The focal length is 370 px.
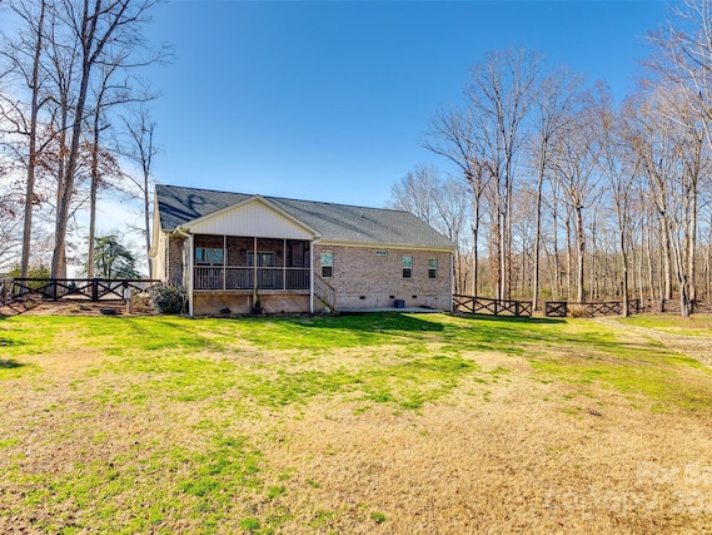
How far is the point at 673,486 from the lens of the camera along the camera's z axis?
3.71 metres

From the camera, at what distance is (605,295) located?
3966 cm

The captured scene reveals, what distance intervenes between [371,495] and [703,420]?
5.39 metres

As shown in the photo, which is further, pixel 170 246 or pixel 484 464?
pixel 170 246

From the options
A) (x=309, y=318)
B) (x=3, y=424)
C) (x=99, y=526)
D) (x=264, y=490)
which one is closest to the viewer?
(x=99, y=526)

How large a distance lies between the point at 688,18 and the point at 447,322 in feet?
55.6

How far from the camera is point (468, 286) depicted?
48.9 m

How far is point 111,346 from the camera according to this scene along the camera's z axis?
28.6ft

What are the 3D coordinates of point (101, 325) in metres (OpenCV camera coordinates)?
(-7.44, 1.69, 11.08)

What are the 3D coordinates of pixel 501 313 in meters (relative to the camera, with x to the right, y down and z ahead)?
(9.15, 2.92, 23.15)

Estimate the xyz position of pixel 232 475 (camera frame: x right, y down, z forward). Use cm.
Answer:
(-123, 206, 371)

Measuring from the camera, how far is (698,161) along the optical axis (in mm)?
23191

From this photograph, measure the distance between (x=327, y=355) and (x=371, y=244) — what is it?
423 inches

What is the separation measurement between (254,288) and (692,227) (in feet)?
92.9

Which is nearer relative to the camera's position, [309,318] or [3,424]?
[3,424]

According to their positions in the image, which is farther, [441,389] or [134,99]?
[134,99]

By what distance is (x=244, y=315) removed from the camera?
15042 millimetres

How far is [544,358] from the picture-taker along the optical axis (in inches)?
370

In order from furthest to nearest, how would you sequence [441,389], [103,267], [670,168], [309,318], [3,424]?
[103,267] → [670,168] → [309,318] → [441,389] → [3,424]

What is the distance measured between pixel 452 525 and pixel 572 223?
1472 inches

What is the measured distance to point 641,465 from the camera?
4.11 meters

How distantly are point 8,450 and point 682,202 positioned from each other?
3890 centimetres

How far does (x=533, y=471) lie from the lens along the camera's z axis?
396 cm
